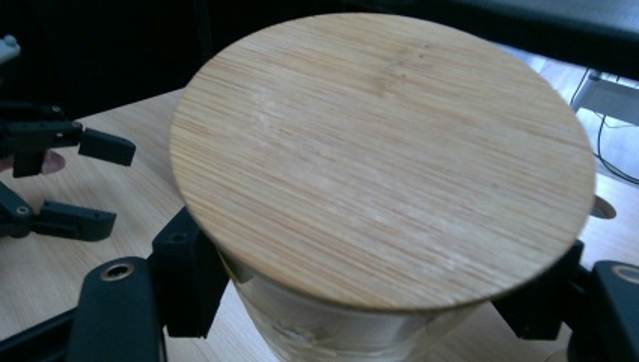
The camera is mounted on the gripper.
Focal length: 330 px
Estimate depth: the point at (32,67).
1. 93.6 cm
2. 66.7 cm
1.
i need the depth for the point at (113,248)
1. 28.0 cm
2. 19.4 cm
1.
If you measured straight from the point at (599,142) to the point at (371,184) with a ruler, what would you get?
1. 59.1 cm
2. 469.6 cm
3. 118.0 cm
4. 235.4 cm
4.
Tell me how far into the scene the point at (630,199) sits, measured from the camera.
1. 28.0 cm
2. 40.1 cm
2.
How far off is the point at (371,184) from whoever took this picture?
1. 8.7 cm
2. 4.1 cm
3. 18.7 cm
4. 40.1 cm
2.
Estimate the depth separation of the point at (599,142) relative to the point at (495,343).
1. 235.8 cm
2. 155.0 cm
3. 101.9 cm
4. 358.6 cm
2.
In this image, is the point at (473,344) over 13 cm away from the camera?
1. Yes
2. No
1.
